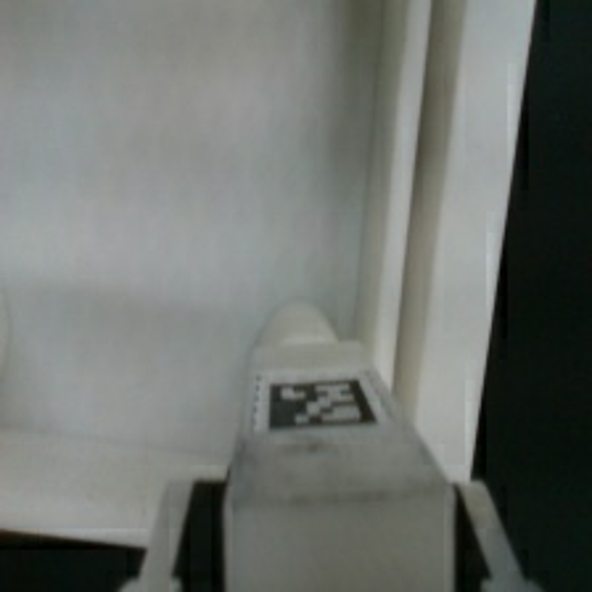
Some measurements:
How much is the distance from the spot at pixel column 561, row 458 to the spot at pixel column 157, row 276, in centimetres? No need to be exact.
~16 centimetres
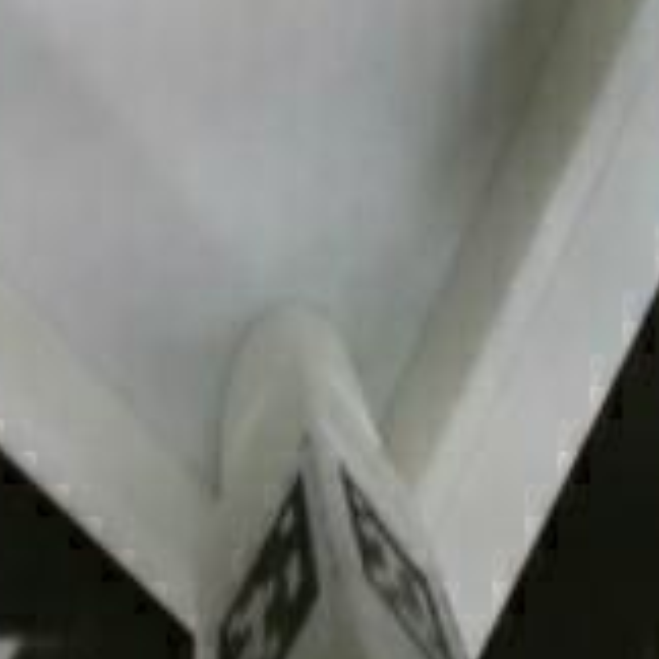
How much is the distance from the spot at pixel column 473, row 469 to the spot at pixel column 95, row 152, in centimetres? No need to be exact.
~9 centimetres
